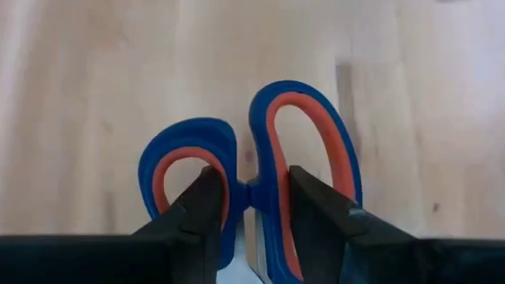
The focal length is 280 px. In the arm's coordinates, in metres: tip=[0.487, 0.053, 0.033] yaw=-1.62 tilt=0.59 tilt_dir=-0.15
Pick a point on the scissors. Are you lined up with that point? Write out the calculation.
Scissors: pixel (198, 138)
Spot straight below the gripper: (252, 173)
Offset right in the picture ≈ -0.021 m
Offset up in the picture ≈ 0.012 m
Picture right, in the arm's axes = (cos(yaw), sin(yaw)) = (cos(-1.62), sin(-1.62)) = (-0.049, -0.999)
Picture up, in the arm's axes = (-sin(yaw), cos(yaw)) = (0.999, -0.049)
Move = offset right * picture right + offset up * picture up = -0.021 * (-0.049, -0.999) + 0.012 * (0.999, -0.049) = (0.013, 0.020) m
Goal = tip + move = (0.487, 0.053) + (0.013, 0.020) = (0.500, 0.073) m
Length of the move = sqrt(0.013^2 + 0.020^2) = 0.024 m
Lined up (within 0.02 m)? 0.024 >= 0.02, so no
